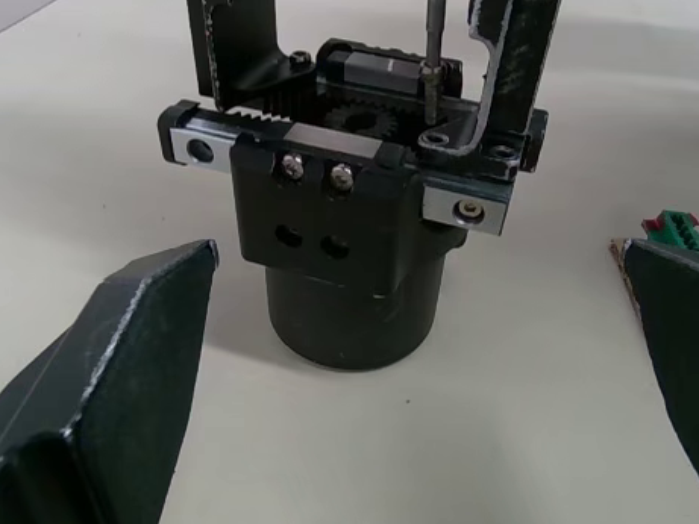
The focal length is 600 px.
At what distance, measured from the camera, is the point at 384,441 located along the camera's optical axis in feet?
0.477

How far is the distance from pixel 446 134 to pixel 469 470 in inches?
3.03

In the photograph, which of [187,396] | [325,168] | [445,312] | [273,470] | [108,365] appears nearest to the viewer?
[108,365]

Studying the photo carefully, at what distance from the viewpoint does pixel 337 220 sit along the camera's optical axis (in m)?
0.115

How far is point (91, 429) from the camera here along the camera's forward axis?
0.062m

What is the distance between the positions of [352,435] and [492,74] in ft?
0.293

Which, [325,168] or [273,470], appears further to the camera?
[273,470]

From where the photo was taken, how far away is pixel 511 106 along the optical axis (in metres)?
0.109

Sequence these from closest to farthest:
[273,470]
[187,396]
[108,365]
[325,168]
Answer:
[108,365] → [187,396] → [325,168] → [273,470]

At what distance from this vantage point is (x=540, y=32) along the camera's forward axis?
98 mm

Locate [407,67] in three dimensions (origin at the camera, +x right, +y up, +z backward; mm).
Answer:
(14, 47, -141)

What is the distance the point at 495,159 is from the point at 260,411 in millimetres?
85

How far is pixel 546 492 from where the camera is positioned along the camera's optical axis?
135 mm

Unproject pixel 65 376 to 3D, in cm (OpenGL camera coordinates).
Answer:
(-3.0, -1.2, -6.5)

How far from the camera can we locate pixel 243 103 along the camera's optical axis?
13.2cm

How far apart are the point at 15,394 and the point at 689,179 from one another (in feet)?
0.786

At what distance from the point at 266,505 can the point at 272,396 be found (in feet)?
0.093

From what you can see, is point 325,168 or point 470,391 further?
point 470,391

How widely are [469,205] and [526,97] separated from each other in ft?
0.075

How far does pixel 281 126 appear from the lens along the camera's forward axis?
0.122 metres

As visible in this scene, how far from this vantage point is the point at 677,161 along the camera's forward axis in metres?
0.237

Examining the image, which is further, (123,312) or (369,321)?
(369,321)

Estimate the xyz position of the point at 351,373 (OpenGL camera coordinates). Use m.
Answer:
(0.000, -0.029, -0.160)
